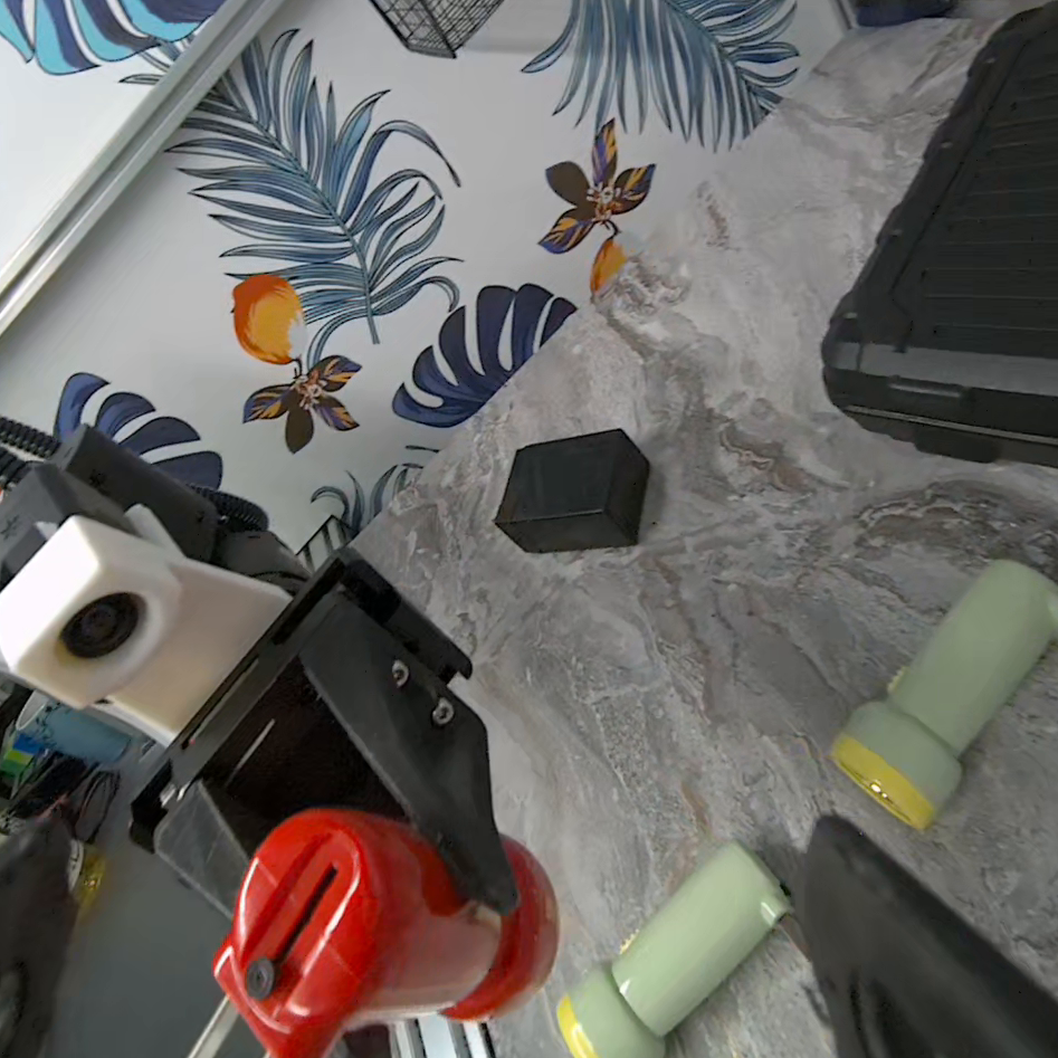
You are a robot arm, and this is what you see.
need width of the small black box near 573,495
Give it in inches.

3.2 in wide.

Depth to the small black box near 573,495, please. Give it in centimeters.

Roughly 56.0 cm.

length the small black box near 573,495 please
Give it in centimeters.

It measures roughly 11.3 cm.

